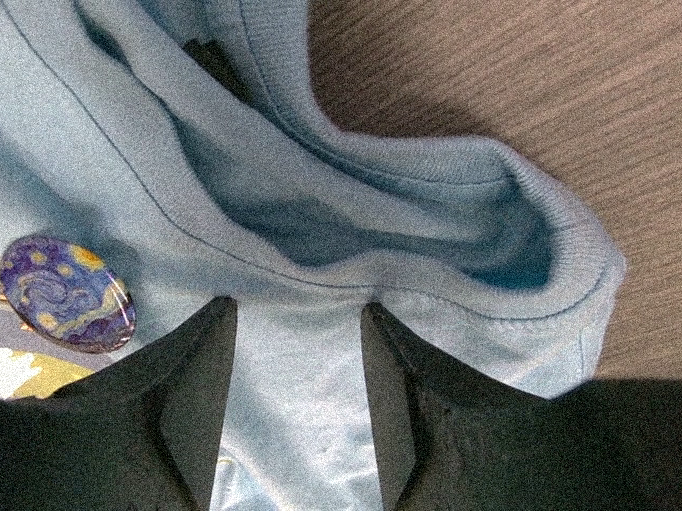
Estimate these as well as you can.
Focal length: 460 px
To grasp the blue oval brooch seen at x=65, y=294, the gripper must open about 45 millimeters.
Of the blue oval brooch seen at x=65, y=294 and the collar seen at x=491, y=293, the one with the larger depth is the blue oval brooch.
